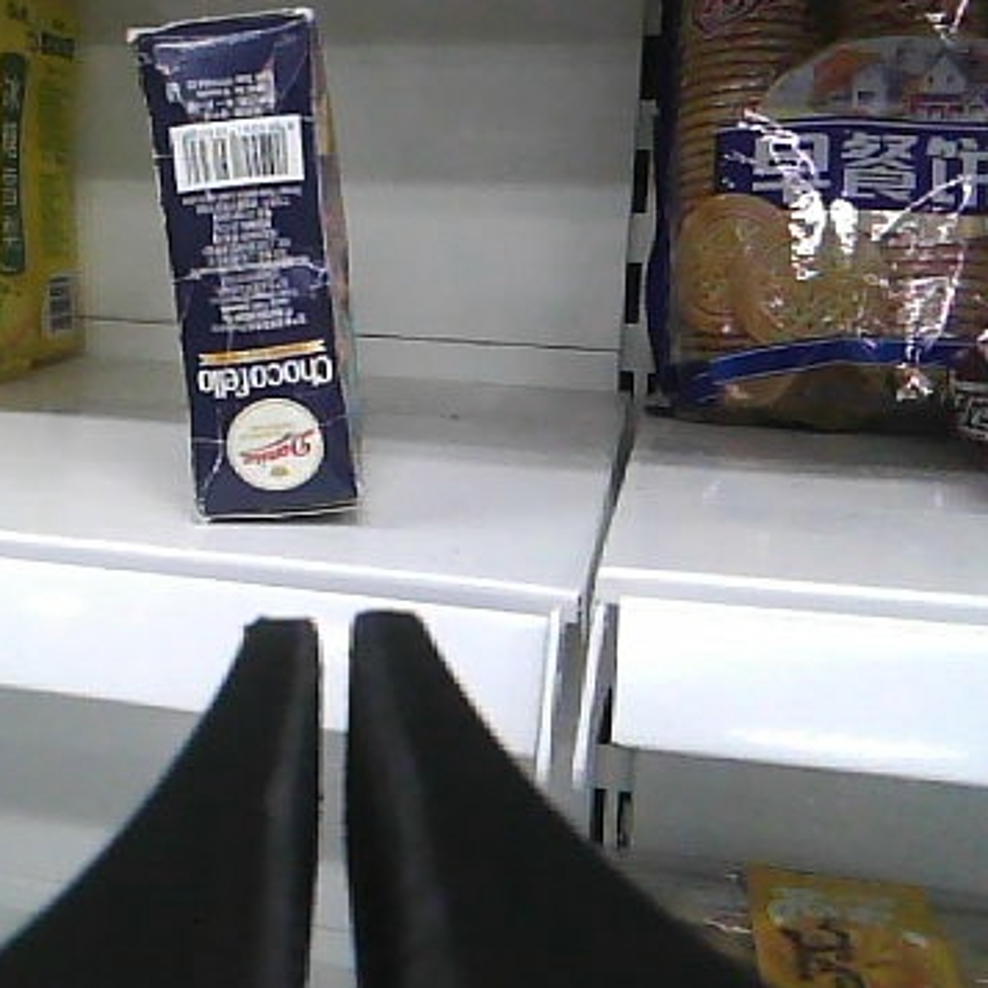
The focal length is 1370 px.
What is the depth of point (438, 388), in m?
0.605
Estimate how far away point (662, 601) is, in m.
0.268
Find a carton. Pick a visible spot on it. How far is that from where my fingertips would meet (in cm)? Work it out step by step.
Where the fingertips would meet: pixel (326, 716), depth: about 12.0 cm
Carton: pixel (231, 84), depth: about 32.0 cm
Forward = object depth - fingertip depth = 32.0 - 12.0 = 20.0 cm
Right of the fingertips: about -2.2 cm
Down from the fingertips: about -9.8 cm
Distance = sqrt(forward^2 + right^2 + down^2) = sqrt(20.0^2 + (-2.2)^2 + (-9.8)^2) = 22.4 cm
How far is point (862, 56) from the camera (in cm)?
49.6
